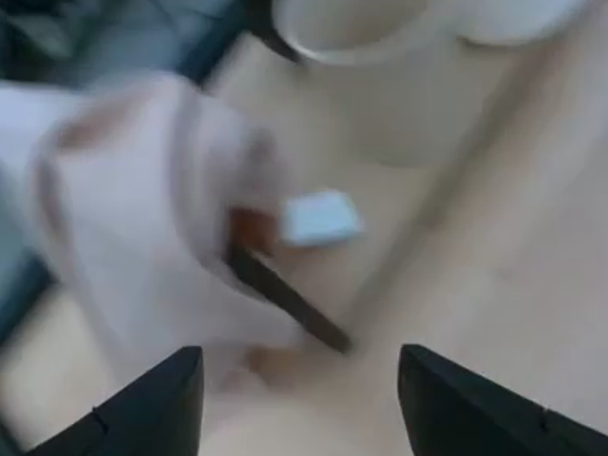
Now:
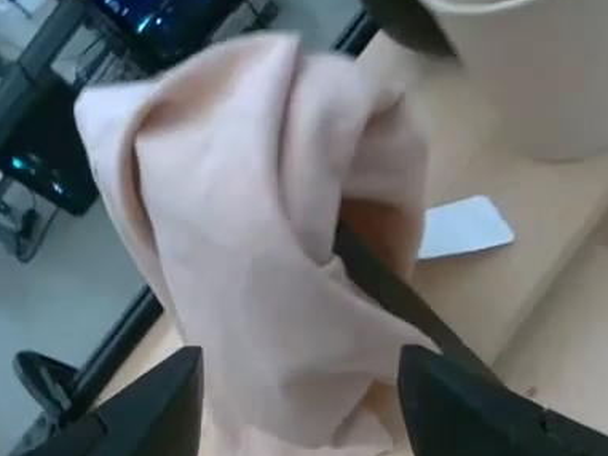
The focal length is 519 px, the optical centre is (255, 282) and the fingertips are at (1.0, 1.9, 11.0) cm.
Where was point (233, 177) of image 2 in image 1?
[141, 198]
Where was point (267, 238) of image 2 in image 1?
[170, 247]
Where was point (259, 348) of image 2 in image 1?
[164, 329]
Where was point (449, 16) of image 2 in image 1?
[312, 59]
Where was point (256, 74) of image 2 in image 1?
[158, 114]
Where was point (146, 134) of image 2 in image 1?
[62, 154]
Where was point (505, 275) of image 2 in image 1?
[351, 252]
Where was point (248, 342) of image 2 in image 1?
[155, 324]
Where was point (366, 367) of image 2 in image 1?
[246, 340]
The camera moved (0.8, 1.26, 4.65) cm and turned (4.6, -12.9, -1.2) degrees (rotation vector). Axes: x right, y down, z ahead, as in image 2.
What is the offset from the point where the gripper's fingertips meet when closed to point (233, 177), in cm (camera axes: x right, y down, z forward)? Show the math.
Same point in image 1: (141, 198)
Lens distortion: small
Corrected for the turn = (141, 198) rotated by (-4.6, 12.9, 1.2) degrees = (261, 241)
Parallax in y = 241 − 177 = 64 px
Pixels from centre = 241 − 282 = -41 px
Depth = (focal length × move down − pixels from centre × move ahead) ÷ parallax = (519 × 1.26 − (-41) × 4.65) ÷ 64 = (653.94 − (-190.65)) ÷ 64 = 844.59 ÷ 64 = 13.2 cm
Right of the camera = (x − centre x) × depth ÷ focal length = (233 − 255) × 13.2 ÷ 519 = -0.6 cm
Down from the camera = (y − centre y) × depth ÷ focal length = (177 − 282) × 13.2 ÷ 519 = -2.7 cm
From the fingertips = (right, down, depth) − fingertips = (-0.6, -2.7, 13.2) − (1.0, 1.9, 11.0) = (-1.6, -4.6, 2.2) cm
Would the fingertips close on that exact spot? no
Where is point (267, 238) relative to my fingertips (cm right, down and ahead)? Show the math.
Same point in image 1: (170, 247)
Lens distortion: small
Corrected for the turn = (170, 247) rotated by (-4.6, 12.9, 1.2) degrees = (288, 289)
Parallax in y = 289 − 238 = 51 px
Pixels from centre = 289 − 282 = 7 px
Depth = (focal length × move down − pixels from centre × move ahead) ÷ parallax = (519 × 1.26 − 7 × 4.65) ÷ 51 = (653.94 − 32.55) ÷ 51 = 621.39 ÷ 51 = 12.2 cm
Right of the camera = (x − centre x) × depth ÷ focal length = (267 − 255) × 12.2 ÷ 519 = 0.3 cm
Down from the camera = (y − centre y) × depth ÷ focal length = (238 − 282) × 12.2 ÷ 519 = -1.0 cm
From the fingertips = (right, down, depth) − fingertips = (0.3, -1.0, 12.2) − (1.0, 1.9, 11.0) = (-0.7, -2.9, 1.2) cm
Would the fingertips close on that exact spot? no
